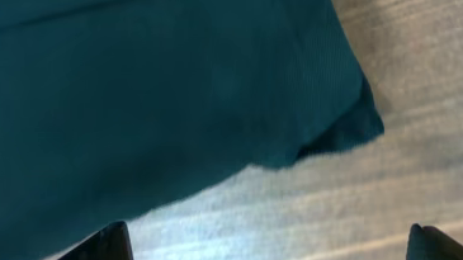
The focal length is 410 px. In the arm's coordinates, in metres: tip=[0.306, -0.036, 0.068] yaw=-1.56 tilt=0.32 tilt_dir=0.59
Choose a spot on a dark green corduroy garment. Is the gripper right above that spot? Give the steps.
Dark green corduroy garment: pixel (114, 56)
Spot straight below the gripper: (313, 149)
Offset right in the image ~ -0.089 m
Offset up in the image ~ 0.037 m
Image right, in the arm's axes = (cos(yaw), sin(yaw)) = (cos(-1.56), sin(-1.56)) = (0.011, -1.000)
Image up, in the arm's axes = (-sin(yaw), cos(yaw)) = (1.000, 0.011)
Move = offset right * image right + offset up * image up = -0.089 * (0.011, -1.000) + 0.037 * (1.000, 0.011) = (0.036, 0.089) m
Goal = tip + move = (0.306, -0.036) + (0.036, 0.089) = (0.342, 0.053) m
Distance to move = sqrt(0.036**2 + 0.089**2) = 0.096 m
Lined up (within 0.02 m)? 0.096 >= 0.02, so no
